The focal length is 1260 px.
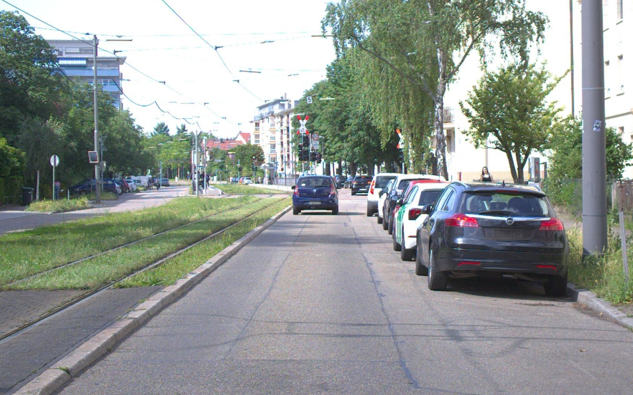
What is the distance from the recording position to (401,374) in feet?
32.2

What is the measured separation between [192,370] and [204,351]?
1.00m

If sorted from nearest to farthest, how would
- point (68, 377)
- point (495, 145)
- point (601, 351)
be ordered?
1. point (68, 377)
2. point (601, 351)
3. point (495, 145)

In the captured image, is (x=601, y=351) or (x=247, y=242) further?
(x=247, y=242)

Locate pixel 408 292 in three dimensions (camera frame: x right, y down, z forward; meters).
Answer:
(1.19, 1.22, 16.30)

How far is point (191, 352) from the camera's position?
1081 cm

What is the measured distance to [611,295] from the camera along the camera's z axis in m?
15.3

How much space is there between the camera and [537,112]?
61.9 meters

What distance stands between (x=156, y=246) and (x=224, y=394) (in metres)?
14.9

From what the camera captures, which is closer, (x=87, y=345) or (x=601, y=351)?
(x=87, y=345)

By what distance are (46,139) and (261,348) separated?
7067cm

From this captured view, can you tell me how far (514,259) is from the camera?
1580 centimetres

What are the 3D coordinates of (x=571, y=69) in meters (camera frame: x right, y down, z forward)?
(13.84, -6.95, 68.38)

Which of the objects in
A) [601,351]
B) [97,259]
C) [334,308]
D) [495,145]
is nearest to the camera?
[601,351]

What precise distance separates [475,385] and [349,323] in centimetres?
362

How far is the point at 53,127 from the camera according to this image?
3144 inches

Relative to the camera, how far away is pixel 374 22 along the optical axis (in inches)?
1754

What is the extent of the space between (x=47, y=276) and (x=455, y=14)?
2695 cm

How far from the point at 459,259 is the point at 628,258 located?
2832 mm

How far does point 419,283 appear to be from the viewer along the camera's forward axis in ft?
57.2

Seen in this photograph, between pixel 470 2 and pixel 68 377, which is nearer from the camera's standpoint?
pixel 68 377

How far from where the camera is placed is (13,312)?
1353 centimetres

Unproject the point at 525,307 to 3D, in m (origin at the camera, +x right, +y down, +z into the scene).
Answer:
(2.47, 1.29, 14.91)
